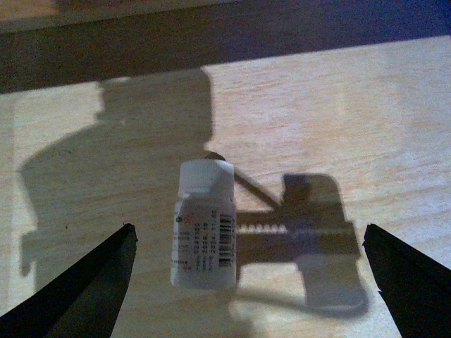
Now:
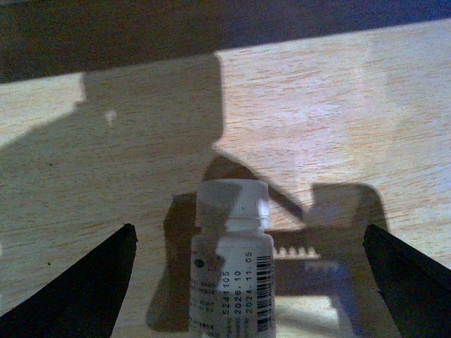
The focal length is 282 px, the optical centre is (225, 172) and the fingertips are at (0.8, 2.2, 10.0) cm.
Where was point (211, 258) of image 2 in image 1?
[187, 214]
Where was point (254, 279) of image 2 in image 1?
[218, 230]
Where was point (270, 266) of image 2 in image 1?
[231, 223]
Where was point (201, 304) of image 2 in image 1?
[179, 248]
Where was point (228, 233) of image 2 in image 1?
[201, 198]
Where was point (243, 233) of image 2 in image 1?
[211, 198]
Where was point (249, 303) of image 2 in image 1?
[213, 246]
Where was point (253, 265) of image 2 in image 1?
[217, 219]
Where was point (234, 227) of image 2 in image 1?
[205, 194]
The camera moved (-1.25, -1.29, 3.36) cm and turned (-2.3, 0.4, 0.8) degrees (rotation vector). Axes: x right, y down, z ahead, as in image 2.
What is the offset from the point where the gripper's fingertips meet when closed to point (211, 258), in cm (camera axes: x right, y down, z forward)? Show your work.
In image 1: (187, 214)
Lens distortion: small
Without the rotation = (187, 214) rotated by (2.3, -0.4, -0.8) degrees = (186, 203)
Shift in y = 203 - 258 = -55 px
Pixels from centre = 203 - 172 = 31 px
Depth = (focal length × move down - pixels from centre × move ahead) / shift = (282 × (-1.29) - 31 × 3.36) / (-55) = (-363.78 - 104.16) / (-55) = -467.94 / (-55) = 8.5 cm
Right of the camera = (x - centre x) × depth / focal length = (211 - 225) × 8.5 / 282 = -0.4 cm
Down from the camera = (y - centre y) × depth / focal length = (258 - 172) × 8.5 / 282 = 2.6 cm
Offset = (right, down, depth) - fingertips = (-0.4, 2.6, 8.5) - (0.8, 2.2, 10.0) = (-1.2, 0.4, -1.5) cm
Between the fingers? yes
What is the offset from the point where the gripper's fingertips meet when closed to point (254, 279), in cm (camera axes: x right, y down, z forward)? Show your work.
In image 1: (218, 230)
Lens distortion: small
Without the rotation = (218, 230) rotated by (2.3, -0.4, -0.8) degrees = (217, 218)
Shift in y = 218 - 279 = -61 px
Pixels from centre = 218 - 172 = 46 px
Depth = (focal length × move down - pixels from centre × move ahead) / shift = (282 × (-1.29) - 46 × 3.36) / (-61) = (-363.78 - 154.56) / (-61) = -518.34 / (-61) = 8.5 cm
Right of the camera = (x - centre x) × depth / focal length = (254 - 225) × 8.5 / 282 = 0.9 cm
Down from the camera = (y - centre y) × depth / focal length = (279 - 172) × 8.5 / 282 = 3.2 cm
Offset = (right, down, depth) - fingertips = (0.9, 3.2, 8.5) - (0.8, 2.2, 10.0) = (0.1, 1.0, -1.5) cm
Between the fingers? yes
